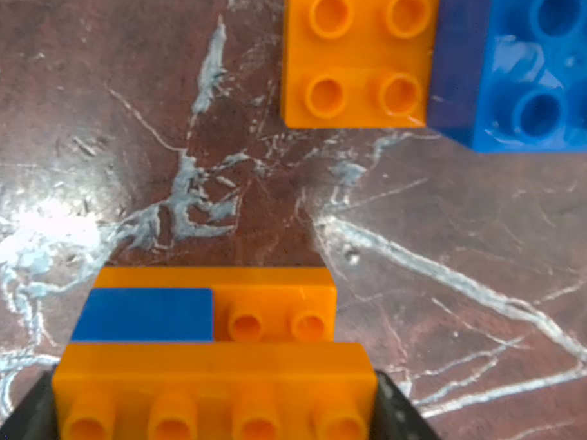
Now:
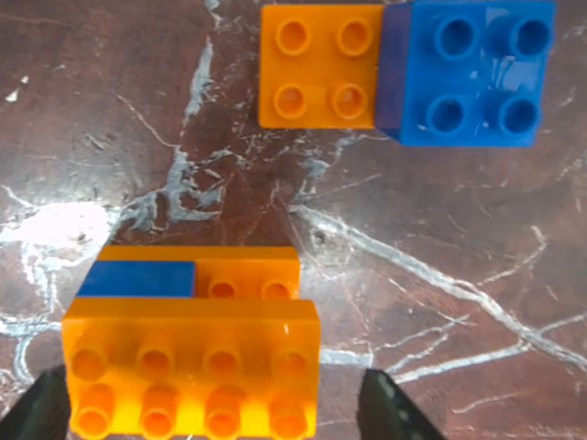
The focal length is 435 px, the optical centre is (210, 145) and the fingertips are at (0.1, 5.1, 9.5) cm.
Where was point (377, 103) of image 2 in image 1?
[431, 96]
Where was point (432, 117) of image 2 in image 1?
[519, 116]
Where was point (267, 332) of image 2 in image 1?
[310, 389]
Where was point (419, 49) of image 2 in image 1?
[505, 28]
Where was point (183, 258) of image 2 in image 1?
[197, 284]
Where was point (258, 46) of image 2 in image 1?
[283, 26]
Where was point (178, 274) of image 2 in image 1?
[194, 309]
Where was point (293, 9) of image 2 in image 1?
out of view
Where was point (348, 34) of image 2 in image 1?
[399, 11]
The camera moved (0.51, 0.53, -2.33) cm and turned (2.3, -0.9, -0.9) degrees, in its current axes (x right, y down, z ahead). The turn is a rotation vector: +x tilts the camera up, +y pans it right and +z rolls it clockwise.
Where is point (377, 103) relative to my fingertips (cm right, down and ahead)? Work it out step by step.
Match in image 1: (431, 96)
Lens distortion: small
Without the rotation = (431, 96) rotated by (-2.3, 0.9, 0.9) degrees = (439, 117)
Shift in x = 439 - 377 = 62 px
Pixels from centre = 439 - 210 = 229 px
Depth = (focal length · move right - pixels from centre · move ahead) / shift = (435 · 0.51 - 229 · (-2.33)) / 62 = (221.85 - (-533.57)) / 62 = 755.42 / 62 = 12.2 cm
Right of the camera = (x - centre x) · depth / focal length = (377 - 210) · 12.2 / 435 = 4.7 cm
Down from the camera = (y - centre y) · depth / focal length = (103 - 145) · 12.2 / 435 = -1.2 cm
Offset = (right, down, depth) - fingertips = (4.7, -1.2, 12.2) - (0.1, 5.1, 9.5) = (4.6, -6.3, 2.7) cm
Would the fingertips close on that exact spot? no
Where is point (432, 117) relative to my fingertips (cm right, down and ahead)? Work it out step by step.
Match in image 1: (519, 116)
Lens distortion: small
Without the rotation = (519, 116) rotated by (-2.3, 0.9, 0.9) degrees = (529, 138)
Shift in x = 529 - 432 = 97 px
Pixels from centre = 529 - 210 = 319 px
Depth = (focal length · move right - pixels from centre · move ahead) / shift = (435 · 0.51 - 319 · (-2.33)) / 97 = (221.85 - (-743.27)) / 97 = 965.12 / 97 = 9.9 cm
Right of the camera = (x - centre x) · depth / focal length = (432 - 210) · 9.9 / 435 = 5.1 cm
Down from the camera = (y - centre y) · depth / focal length = (117 - 145) · 9.9 / 435 = -0.6 cm
Offset = (right, down, depth) - fingertips = (5.1, -0.6, 9.9) - (0.1, 5.1, 9.5) = (5.0, -5.7, 0.4) cm
Would the fingertips close on that exact spot? no
